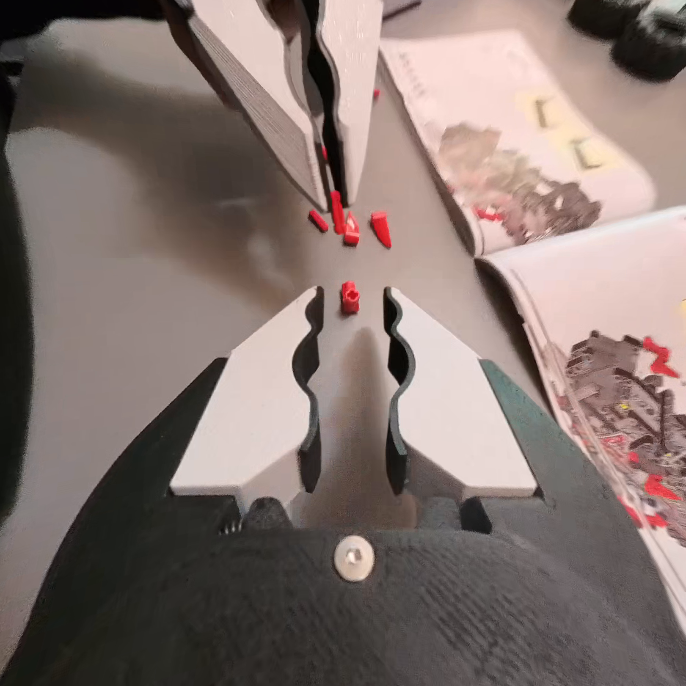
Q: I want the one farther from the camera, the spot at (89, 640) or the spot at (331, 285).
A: The farther one is the spot at (331, 285).
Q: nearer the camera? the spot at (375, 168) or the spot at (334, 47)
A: That's the spot at (334, 47).
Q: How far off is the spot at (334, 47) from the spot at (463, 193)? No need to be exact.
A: About 0.12 m apart.
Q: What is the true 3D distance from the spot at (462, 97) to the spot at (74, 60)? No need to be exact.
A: Roughly 0.28 m in a straight line.
